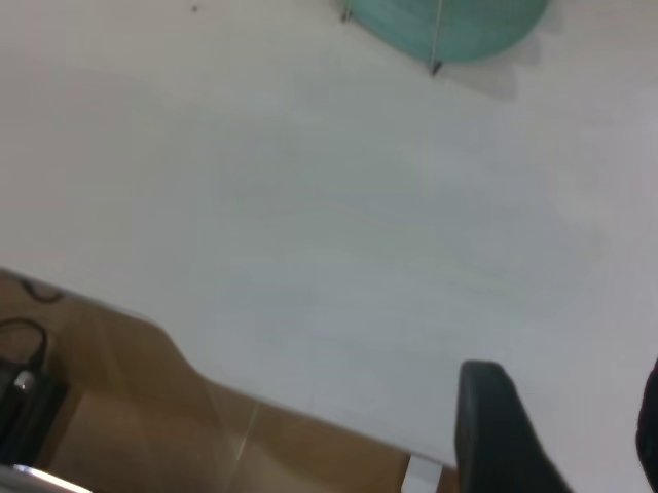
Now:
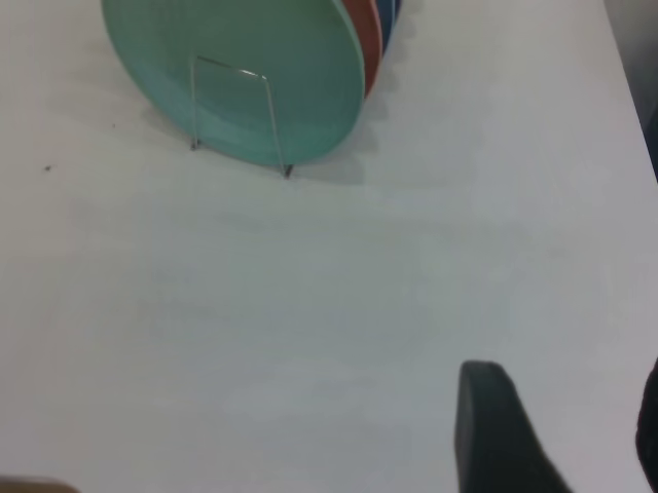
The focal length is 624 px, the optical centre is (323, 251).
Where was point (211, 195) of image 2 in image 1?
[350, 76]
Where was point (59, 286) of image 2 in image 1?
[186, 134]
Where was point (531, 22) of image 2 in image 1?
out of view
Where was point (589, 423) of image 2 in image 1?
out of view
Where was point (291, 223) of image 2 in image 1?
[425, 124]
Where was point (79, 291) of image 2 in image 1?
[204, 144]
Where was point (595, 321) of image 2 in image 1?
out of view
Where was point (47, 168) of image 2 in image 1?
[194, 9]
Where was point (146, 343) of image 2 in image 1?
[257, 211]
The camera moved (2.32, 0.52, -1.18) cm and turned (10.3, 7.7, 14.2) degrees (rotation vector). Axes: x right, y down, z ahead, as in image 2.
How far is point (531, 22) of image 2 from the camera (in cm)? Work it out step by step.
Same point in image 1: out of view, so can't triangulate
Depth ≈ 64.3 cm
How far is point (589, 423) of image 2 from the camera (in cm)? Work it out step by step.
Same point in image 1: out of view, so can't triangulate
Depth ≈ 43.7 cm
